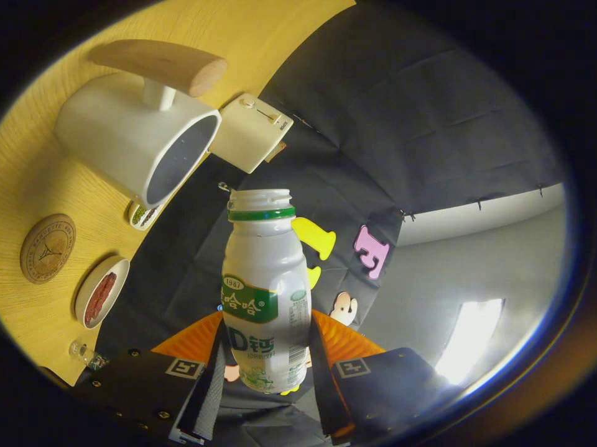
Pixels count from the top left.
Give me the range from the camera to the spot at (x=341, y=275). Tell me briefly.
1.134 m.
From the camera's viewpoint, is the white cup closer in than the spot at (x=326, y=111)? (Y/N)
Y
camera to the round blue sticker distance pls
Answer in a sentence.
I can't answer that: there isn't a round blue sticker in the photo.
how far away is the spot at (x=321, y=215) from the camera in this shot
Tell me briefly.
Roughly 1.124 m from the viewpoint.
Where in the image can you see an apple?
I don't see an apple.
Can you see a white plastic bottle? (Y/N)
Y
